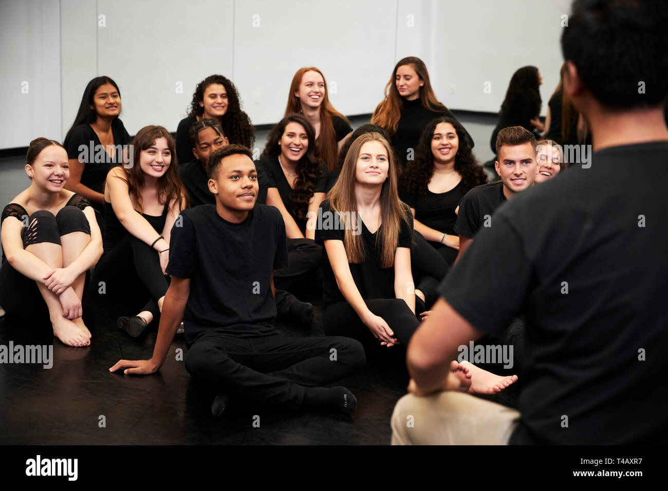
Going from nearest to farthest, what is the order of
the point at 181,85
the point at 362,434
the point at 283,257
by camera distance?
the point at 362,434 < the point at 283,257 < the point at 181,85

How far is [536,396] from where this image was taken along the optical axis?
1127 millimetres

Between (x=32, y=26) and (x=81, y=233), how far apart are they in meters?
5.03

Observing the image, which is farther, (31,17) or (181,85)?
(181,85)

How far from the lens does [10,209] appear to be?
3.12 metres

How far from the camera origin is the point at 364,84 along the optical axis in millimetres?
11695

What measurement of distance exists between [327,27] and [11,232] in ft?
26.9

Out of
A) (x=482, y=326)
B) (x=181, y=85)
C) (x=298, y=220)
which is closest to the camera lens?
(x=482, y=326)

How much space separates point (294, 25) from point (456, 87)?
4.36 meters

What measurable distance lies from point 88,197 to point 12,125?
12.7 feet

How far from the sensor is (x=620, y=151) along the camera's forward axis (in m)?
1.05

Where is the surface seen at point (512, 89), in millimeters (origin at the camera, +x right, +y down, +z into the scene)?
(1831, -1609, 7285)

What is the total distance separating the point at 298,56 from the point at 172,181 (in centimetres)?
694

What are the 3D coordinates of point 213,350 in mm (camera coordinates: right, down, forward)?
(-409, 355, 2406)

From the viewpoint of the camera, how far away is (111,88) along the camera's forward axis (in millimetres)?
4316

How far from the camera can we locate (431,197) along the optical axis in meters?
4.04

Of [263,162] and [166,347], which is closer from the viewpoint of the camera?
[166,347]

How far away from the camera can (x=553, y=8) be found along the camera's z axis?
11.7 meters

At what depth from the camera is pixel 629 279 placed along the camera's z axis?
40.4 inches

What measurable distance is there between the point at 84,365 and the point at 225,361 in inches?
31.0

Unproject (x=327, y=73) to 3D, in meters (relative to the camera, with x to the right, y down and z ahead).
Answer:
(-0.11, -2.61, 10.74)

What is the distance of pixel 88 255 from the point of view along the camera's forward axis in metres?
3.13

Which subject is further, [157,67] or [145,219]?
[157,67]
